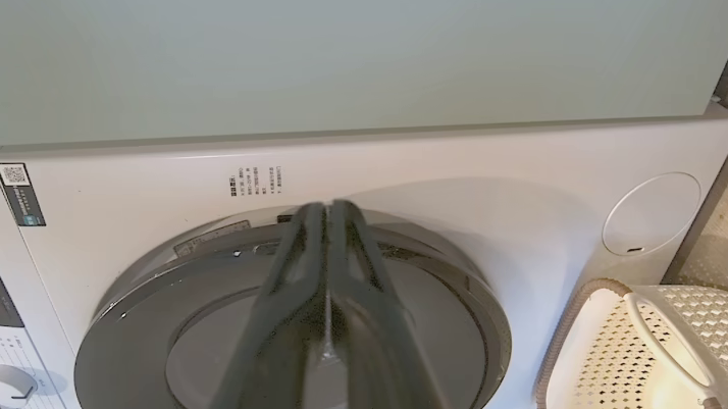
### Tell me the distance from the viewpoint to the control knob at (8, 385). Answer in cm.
51 centimetres from the camera.

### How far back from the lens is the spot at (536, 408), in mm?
Estimated at 729 millimetres.

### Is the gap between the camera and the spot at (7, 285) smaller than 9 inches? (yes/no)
no

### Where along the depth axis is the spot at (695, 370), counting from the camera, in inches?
Somewhere near 17 inches.

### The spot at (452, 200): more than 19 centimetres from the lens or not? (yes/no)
yes

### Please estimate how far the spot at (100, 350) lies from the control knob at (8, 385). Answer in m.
It's about 0.15 metres.

